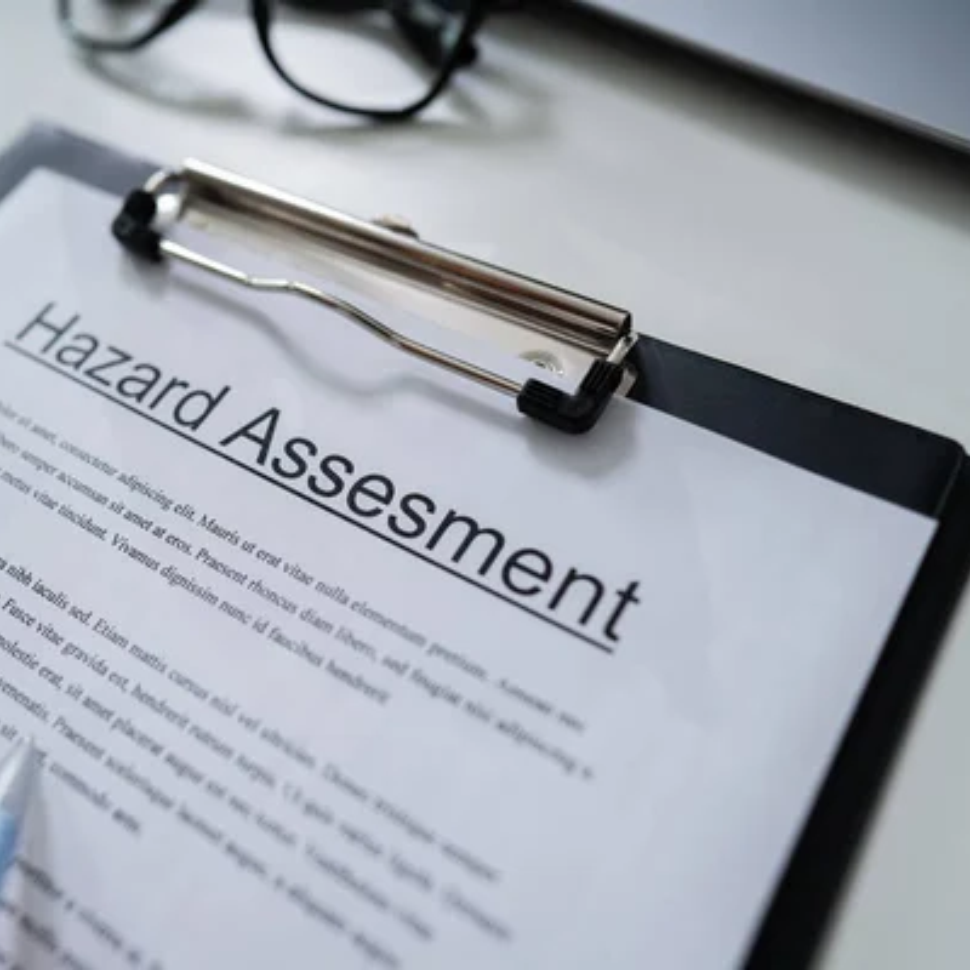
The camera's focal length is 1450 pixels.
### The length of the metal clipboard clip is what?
Approximately 11.0 centimeters

